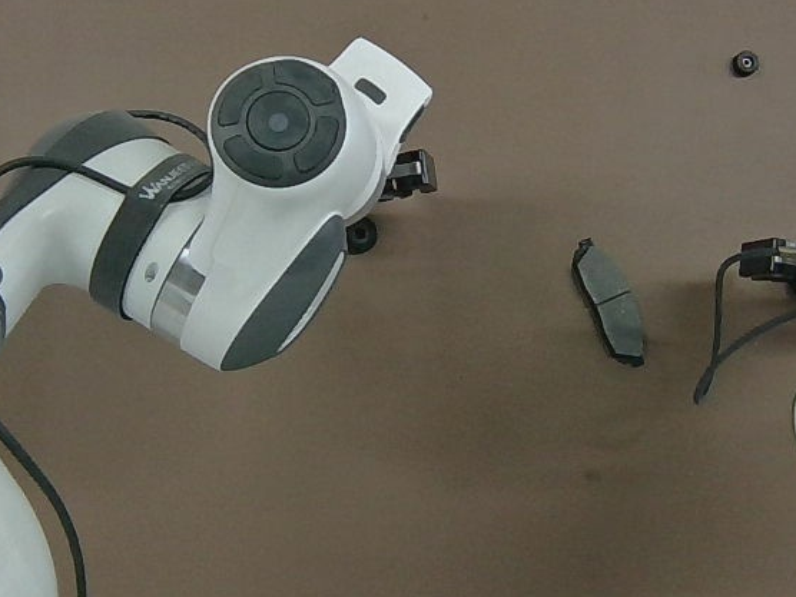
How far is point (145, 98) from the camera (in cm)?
89.1
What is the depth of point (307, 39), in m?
0.90
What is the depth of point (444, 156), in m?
0.89
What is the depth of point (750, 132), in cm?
89.4
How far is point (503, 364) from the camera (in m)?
0.86
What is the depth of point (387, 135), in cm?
64.4
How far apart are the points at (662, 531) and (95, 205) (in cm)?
57.2
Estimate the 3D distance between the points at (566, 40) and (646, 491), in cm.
40.7
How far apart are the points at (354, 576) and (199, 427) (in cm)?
18.3
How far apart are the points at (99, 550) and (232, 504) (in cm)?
11.8
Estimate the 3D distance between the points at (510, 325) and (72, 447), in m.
0.40
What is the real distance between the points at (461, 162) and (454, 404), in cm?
21.5
